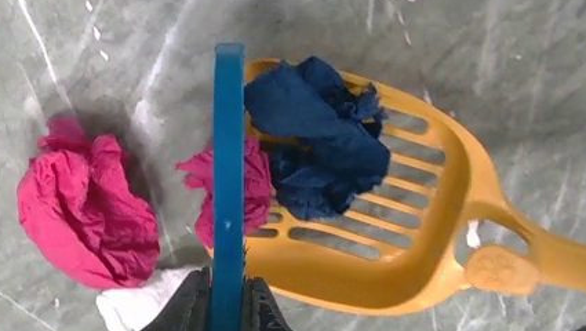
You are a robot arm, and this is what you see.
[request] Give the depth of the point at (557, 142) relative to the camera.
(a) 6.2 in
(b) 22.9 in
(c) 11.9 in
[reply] (c) 11.9 in
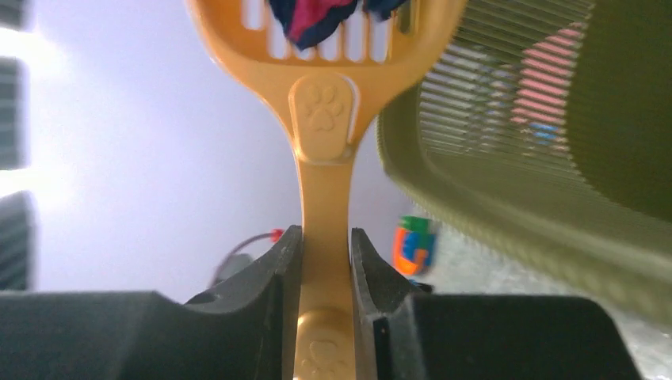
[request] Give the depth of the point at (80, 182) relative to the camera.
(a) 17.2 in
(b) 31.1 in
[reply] (b) 31.1 in
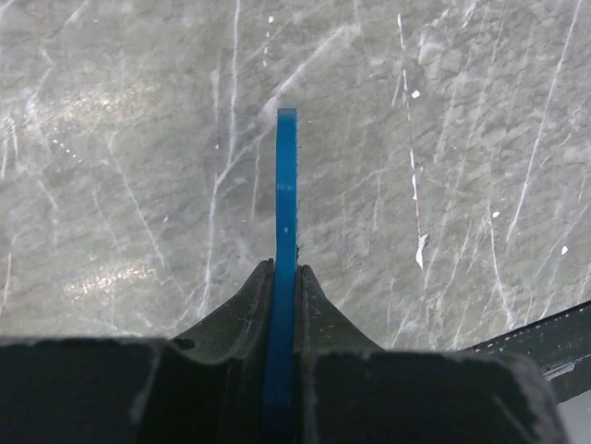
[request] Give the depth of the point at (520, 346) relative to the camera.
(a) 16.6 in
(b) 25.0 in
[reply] (a) 16.6 in
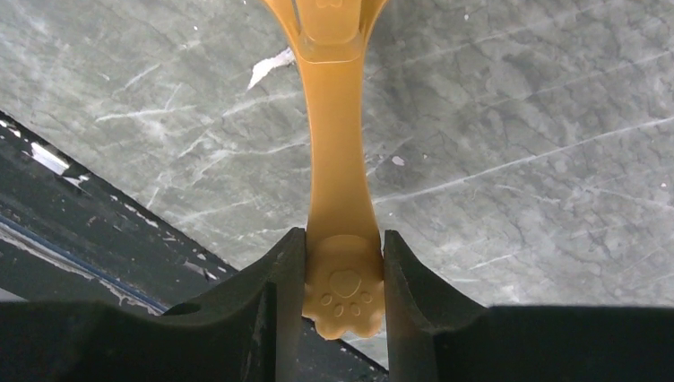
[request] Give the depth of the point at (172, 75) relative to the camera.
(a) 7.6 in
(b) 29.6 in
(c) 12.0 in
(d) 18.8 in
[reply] (a) 7.6 in
